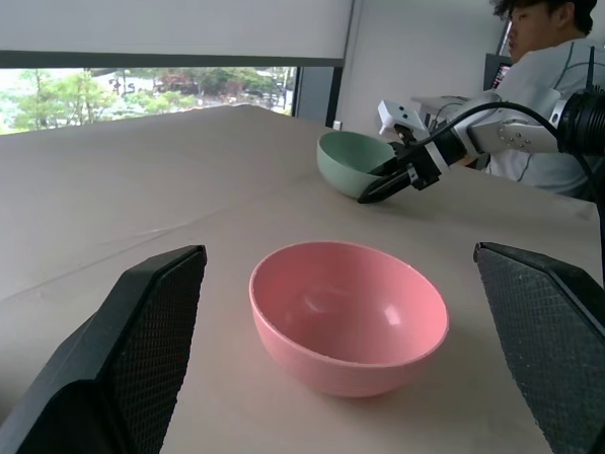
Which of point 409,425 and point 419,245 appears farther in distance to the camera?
point 419,245

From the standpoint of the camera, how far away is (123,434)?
63mm

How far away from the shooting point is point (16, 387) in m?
0.235

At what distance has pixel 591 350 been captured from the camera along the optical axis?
0.207ft

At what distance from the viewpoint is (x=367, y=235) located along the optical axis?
0.444m

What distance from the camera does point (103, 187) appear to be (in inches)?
18.89

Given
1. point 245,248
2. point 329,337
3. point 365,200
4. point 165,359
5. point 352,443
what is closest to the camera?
point 165,359

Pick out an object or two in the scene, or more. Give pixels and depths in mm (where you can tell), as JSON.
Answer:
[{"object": "pink bowl", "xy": [348, 315], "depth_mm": 316}, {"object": "person", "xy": [553, 59], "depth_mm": 919}, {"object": "green bowl", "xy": [350, 160]}]

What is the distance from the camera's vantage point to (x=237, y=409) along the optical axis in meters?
0.233

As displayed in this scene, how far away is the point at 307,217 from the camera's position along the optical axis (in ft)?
1.541

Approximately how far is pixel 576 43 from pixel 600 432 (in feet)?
3.718

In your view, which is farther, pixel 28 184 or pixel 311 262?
pixel 28 184

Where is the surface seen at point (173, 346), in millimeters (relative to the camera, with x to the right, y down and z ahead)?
(-26, 24, 81)

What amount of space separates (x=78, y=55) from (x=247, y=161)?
1.535 ft

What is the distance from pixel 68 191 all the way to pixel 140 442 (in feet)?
1.548

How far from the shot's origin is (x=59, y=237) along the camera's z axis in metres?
0.375

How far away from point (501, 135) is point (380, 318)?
10.12 inches

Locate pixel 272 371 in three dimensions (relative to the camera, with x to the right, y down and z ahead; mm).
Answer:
(-19, 93, 260)
